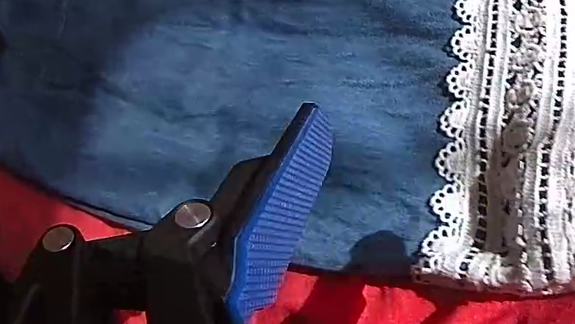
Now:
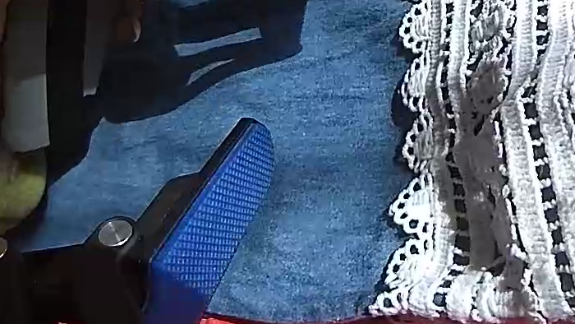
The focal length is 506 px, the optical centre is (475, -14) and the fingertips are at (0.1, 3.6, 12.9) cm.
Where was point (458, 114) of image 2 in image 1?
[490, 150]
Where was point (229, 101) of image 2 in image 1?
[294, 95]
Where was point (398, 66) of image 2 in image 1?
[441, 102]
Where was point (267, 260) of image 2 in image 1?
[328, 224]
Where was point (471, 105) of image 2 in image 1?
[501, 146]
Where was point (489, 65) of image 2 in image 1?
[520, 123]
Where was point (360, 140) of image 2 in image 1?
[403, 147]
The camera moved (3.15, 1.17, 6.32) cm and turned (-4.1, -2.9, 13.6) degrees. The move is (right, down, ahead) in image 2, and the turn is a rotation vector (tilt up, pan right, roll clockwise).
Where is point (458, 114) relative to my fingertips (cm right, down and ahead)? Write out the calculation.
In image 1: (490, 150)
Lens distortion: small
Without the rotation = (490, 150) rotated by (4.1, 2.9, -13.6) degrees = (548, 101)
Disparity in x = 548 − 458 = 90 px
Pixels from centre = 548 − 475 = 73 px
Depth = (focal length × move right − pixels from centre × move ahead) ÷ disparity = (506 × 3.15 − 73 × 6.32) ÷ 90 = (1593.9 − 461.36) ÷ 90 = 1132.54 ÷ 90 = 12.6 cm
Right of the camera = (x − centre x) × depth ÷ focal length = (458 − 475) × 12.6 ÷ 506 = -0.4 cm
Down from the camera = (y − centre y) × depth ÷ focal length = (114 − (-14)) × 12.6 ÷ 506 = 3.2 cm
From the fingertips = (right, down, depth) − fingertips = (-0.4, 3.2, 12.6) − (0.1, 3.6, 12.9) = (-0.5, -0.4, -0.3) cm
Between the fingers? yes
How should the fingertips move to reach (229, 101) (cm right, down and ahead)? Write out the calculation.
In image 1: (294, 95)
Lens distortion: too large to triangulate
Depth ≈ 16.8 cm
Right of the camera ≈ -9.1 cm
Down from the camera ≈ 4.3 cm
From the fingertips = (right, down, depth) − fingertips = (-9.1, 4.3, 16.8) − (0.1, 3.6, 12.9) = (-9.2, 0.7, 3.9) cm
Between the fingers? no
